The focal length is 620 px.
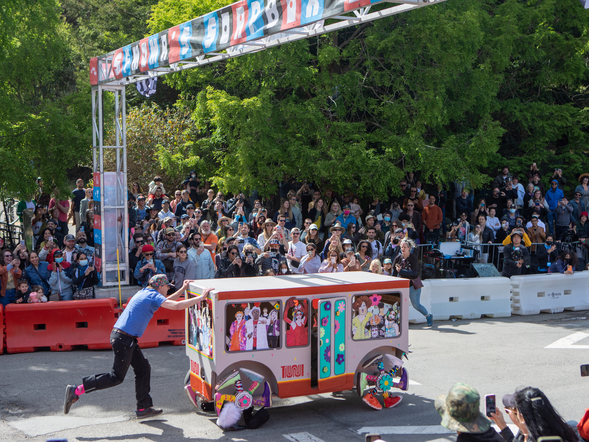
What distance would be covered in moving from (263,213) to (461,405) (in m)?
11.7

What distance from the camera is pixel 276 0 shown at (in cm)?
833

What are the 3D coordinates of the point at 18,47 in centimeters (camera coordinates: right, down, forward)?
(-649, -408, 1474)

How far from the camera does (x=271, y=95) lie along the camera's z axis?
16.8m

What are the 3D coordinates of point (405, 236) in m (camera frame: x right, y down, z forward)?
(2.51, 0.35, 13.98)

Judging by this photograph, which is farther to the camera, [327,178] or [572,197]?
[572,197]

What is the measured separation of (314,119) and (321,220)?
9.05ft

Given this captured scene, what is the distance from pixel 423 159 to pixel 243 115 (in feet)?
16.2

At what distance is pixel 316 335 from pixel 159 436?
2.14 metres

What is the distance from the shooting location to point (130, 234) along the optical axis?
14.5 meters

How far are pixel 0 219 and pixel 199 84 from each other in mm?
10631

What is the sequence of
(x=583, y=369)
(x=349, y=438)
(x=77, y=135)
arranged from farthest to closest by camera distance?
(x=77, y=135), (x=349, y=438), (x=583, y=369)

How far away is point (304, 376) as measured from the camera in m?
7.64

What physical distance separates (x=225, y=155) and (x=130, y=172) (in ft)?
23.7

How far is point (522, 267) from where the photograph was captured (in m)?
14.8

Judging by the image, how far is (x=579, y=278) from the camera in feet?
48.0

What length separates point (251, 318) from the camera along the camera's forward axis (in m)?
7.30

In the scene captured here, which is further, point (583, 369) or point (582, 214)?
point (582, 214)

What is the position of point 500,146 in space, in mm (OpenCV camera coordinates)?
(7693, -2788, 23063)

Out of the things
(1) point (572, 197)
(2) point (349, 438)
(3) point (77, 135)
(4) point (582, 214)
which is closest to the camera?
(2) point (349, 438)

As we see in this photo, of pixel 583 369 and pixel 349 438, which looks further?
pixel 349 438

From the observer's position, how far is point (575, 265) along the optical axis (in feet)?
50.0

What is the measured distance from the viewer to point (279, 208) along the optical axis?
1836cm
